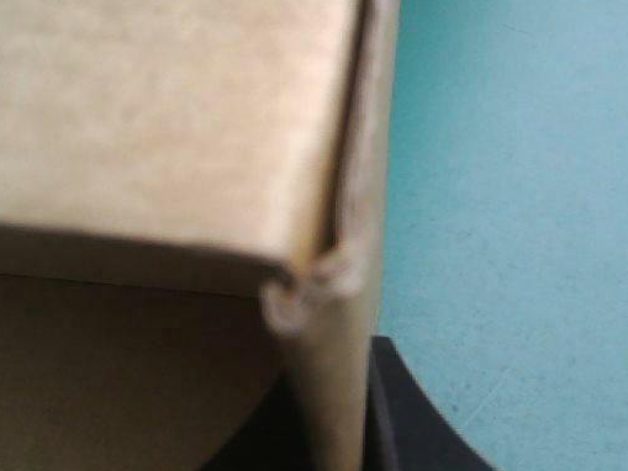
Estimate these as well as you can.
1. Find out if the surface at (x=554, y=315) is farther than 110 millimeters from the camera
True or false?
true
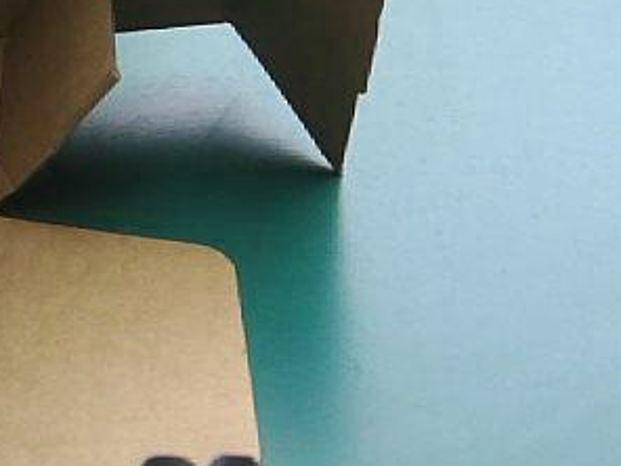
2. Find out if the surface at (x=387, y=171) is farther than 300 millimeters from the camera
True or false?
true
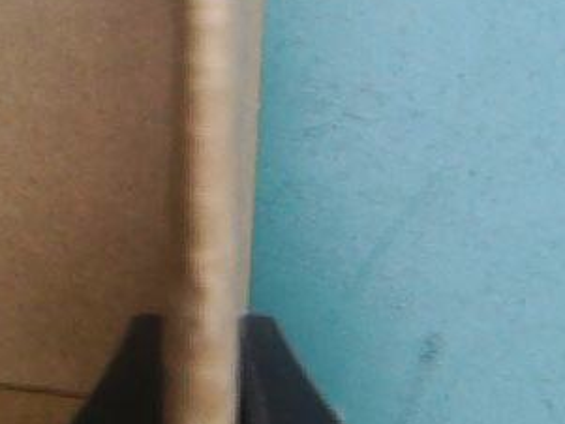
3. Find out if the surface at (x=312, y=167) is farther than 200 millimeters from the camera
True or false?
true
